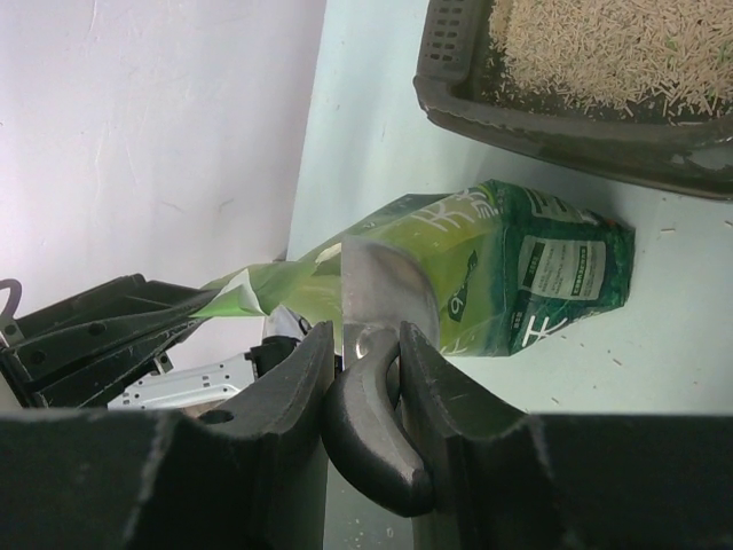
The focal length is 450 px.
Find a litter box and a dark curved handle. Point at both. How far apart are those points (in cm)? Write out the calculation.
Litter box: at (685, 159), depth ≈ 23.9 cm
Dark curved handle: at (370, 449), depth ≈ 8.7 cm
Gap across the image ≈ 19.6 cm
Depth gap = 23.9 - 8.7 = 15.2 cm
Distance = √(gap across the image² + depth gap²) = √(19.6² + 15.2²) = 24.8 cm
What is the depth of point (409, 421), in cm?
10.7
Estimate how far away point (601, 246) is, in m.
0.373
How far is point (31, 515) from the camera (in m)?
0.030
